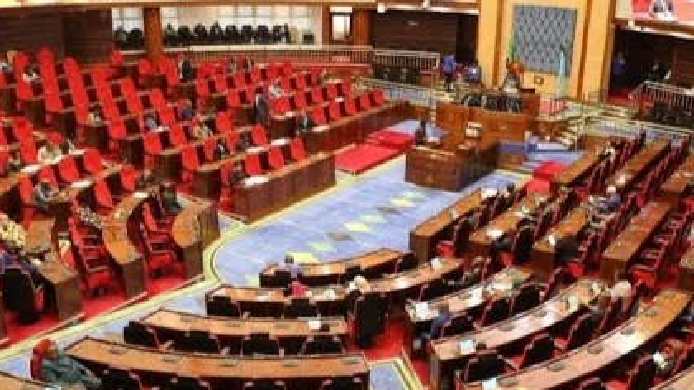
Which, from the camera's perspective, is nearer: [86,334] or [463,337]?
[463,337]

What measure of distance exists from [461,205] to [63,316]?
6.58 m

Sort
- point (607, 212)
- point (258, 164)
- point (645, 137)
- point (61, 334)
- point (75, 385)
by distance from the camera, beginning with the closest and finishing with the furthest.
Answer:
point (75, 385)
point (61, 334)
point (607, 212)
point (258, 164)
point (645, 137)

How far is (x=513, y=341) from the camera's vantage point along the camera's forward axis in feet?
29.9

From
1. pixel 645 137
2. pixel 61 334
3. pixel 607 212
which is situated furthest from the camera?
pixel 645 137

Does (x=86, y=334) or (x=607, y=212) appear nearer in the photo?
(x=86, y=334)

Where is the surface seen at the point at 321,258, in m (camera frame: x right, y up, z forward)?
(-0.41, -1.03, 13.43)

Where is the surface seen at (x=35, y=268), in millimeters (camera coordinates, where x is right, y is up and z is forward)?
(-4011, -954, 10967)

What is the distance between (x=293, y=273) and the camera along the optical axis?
11.3 m

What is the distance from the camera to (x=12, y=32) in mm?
22803

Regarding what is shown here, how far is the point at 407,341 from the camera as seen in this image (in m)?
10.1

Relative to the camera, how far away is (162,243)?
499 inches

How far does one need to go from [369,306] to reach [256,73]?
12923 millimetres

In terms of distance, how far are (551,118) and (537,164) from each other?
213cm

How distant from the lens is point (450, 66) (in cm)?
2377

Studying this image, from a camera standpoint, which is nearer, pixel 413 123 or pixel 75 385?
pixel 75 385

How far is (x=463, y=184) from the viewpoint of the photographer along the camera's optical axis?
1710 centimetres

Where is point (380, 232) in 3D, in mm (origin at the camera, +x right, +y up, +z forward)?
(609, -662, 14621)

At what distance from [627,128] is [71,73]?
13613 millimetres

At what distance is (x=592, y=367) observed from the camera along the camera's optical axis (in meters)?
8.28

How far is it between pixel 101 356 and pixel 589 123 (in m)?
15.4

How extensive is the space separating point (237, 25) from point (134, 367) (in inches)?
786

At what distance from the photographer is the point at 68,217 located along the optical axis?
43.2 ft
